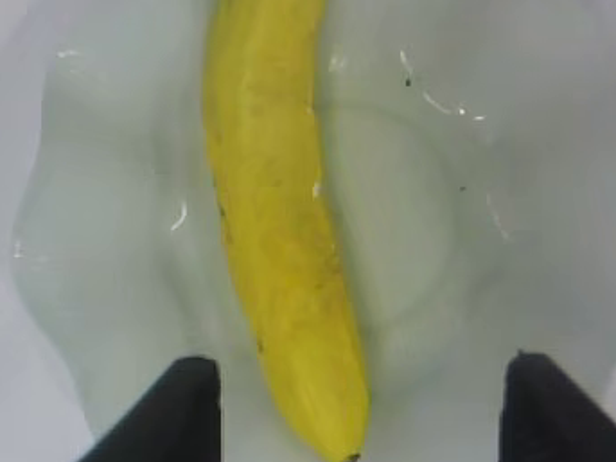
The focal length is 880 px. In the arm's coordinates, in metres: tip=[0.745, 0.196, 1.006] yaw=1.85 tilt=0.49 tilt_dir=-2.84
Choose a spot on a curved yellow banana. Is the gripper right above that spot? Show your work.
Curved yellow banana: at (261, 126)
Spot straight below the gripper: (357, 345)
Error right in the image: about -0.034 m
Error up in the image: about 0.074 m
Image right, in the arm's axes = (cos(yaw), sin(yaw)) = (cos(1.85), sin(1.85)) = (-0.276, 0.961)
Image up, in the arm's axes = (-sin(yaw), cos(yaw)) = (-0.961, -0.276)
Move = error right * image right + error up * image up = -0.034 * (-0.276, 0.961) + 0.074 * (-0.961, -0.276) = (-0.062, -0.053) m
Goal = tip + move = (0.745, 0.196) + (-0.062, -0.053) = (0.683, 0.143) m
Length of the move = sqrt((-0.062)^2 + (-0.053)^2) = 0.082 m
Lined up (within 0.02 m)? 0.082 >= 0.02, so no
